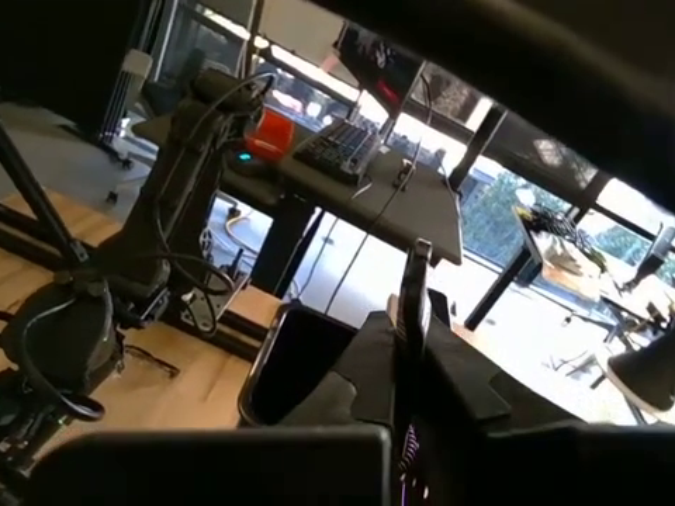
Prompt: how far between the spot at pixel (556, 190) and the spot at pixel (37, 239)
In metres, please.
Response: 3.28

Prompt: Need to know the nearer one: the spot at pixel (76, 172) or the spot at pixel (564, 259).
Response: spot at pixel (564, 259)

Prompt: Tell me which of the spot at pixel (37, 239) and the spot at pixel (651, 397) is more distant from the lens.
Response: spot at pixel (651, 397)

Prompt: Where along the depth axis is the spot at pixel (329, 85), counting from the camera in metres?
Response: 2.85

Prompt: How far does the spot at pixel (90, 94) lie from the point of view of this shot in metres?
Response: 2.52

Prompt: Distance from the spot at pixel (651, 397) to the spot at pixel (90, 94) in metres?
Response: 2.99

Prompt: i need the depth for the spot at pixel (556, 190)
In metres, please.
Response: 3.25

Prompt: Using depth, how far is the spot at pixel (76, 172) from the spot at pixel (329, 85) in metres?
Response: 1.51

